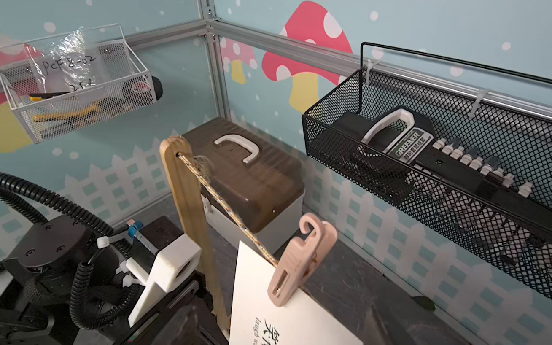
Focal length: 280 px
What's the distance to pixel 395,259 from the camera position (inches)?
26.6 in or so.

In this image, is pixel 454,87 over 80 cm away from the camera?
No

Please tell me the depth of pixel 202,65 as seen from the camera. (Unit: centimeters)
87.4 cm.

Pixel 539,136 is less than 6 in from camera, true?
No

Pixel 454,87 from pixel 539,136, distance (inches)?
They're about 4.5 in apart.

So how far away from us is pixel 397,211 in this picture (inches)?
The camera is 24.3 in from pixel 397,211.

